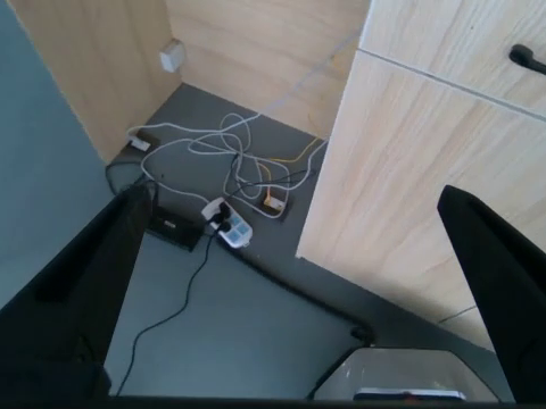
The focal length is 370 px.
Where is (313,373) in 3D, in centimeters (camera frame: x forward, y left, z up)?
(100.4, -10.6, -44.7)

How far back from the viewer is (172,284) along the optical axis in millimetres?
1088

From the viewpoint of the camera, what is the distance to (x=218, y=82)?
1337mm

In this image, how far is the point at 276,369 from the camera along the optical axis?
3.284 feet

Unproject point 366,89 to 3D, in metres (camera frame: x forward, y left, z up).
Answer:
(0.541, -0.131, 0.162)

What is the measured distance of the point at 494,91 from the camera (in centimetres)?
46.3

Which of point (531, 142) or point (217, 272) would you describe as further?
point (217, 272)

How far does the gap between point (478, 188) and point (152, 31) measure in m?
1.035

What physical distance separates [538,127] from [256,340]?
817mm

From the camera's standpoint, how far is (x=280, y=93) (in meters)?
1.249

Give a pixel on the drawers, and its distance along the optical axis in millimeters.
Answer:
[453, 135], 539 millimeters

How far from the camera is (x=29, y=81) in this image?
1.412 metres

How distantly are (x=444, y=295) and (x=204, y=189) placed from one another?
0.751 m

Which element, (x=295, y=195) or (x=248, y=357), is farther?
(x=295, y=195)

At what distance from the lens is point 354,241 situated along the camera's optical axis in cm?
89.5

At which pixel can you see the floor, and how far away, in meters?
(21, 147), 1.271 meters

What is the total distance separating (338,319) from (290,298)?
0.147m

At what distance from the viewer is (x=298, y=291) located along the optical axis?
1.100 m

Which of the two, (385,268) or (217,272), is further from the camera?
(217,272)
